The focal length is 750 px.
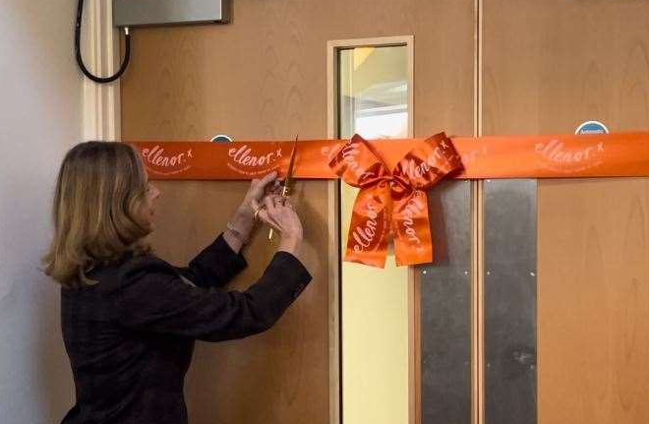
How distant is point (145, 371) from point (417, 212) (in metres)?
0.67

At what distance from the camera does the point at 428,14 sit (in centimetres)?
171

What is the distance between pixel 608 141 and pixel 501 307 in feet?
1.39

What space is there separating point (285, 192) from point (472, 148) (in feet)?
1.43

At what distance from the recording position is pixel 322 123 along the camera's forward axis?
70.1 inches

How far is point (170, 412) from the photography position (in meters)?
1.53

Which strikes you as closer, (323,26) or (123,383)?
(123,383)

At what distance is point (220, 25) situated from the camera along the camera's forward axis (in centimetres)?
185

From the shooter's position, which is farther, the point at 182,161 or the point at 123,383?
the point at 182,161

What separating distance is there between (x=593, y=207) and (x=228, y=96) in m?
0.89

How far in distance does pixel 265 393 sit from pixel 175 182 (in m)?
0.57

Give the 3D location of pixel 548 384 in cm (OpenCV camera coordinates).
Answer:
(49, 38, 165)

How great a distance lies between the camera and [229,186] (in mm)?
1843

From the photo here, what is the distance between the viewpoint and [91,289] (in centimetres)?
147

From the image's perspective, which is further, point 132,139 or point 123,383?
point 132,139

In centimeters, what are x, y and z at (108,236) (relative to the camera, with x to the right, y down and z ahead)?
(-42, 5, 146)

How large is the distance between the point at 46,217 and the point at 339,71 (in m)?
0.78

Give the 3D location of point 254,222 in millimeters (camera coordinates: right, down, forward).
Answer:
(-169, 26, 1809)

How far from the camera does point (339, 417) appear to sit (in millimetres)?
1799

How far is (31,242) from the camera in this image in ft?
5.71

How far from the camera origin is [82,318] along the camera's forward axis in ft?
4.86
